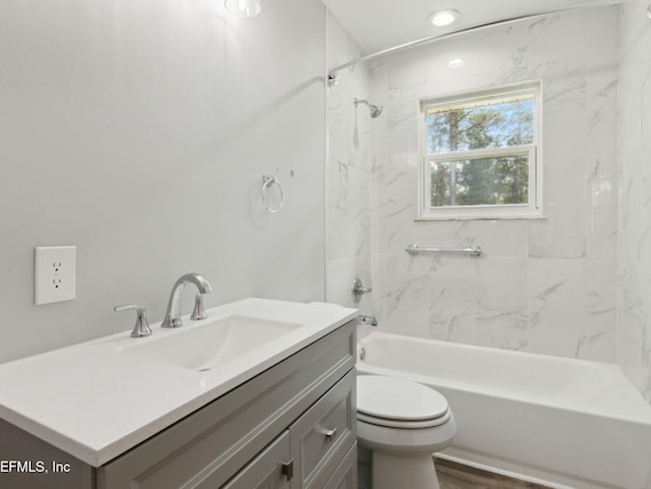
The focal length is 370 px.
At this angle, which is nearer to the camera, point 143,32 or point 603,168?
point 143,32

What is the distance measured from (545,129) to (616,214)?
0.63m

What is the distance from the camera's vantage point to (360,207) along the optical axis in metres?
2.61

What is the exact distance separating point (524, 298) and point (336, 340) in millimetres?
1745

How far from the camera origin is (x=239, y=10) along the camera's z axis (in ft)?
4.13

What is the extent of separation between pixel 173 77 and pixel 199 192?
1.21 ft

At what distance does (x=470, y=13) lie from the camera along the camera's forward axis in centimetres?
225

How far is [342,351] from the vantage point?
118cm

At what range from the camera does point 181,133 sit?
1.17m

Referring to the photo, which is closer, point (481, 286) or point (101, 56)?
point (101, 56)

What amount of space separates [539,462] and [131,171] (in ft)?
6.88

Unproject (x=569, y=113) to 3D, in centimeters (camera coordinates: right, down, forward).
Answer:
(144, -77, 224)

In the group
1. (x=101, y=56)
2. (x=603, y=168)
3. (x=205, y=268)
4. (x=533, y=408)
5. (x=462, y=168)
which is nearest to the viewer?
(x=101, y=56)

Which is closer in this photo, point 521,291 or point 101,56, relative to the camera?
point 101,56

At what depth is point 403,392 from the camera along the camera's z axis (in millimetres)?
1624

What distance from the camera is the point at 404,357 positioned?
2610 millimetres

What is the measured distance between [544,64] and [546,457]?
2.17 meters

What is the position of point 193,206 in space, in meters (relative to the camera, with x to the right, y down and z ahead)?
(-0.44, -0.13, 1.22)

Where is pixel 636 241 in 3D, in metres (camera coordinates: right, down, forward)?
(1.53, -0.02, 1.88)

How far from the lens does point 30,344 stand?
0.78 meters

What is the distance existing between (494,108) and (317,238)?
5.09ft

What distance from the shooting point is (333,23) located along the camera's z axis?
223 centimetres

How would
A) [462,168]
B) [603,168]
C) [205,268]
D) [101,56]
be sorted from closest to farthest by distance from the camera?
[101,56] → [205,268] → [603,168] → [462,168]
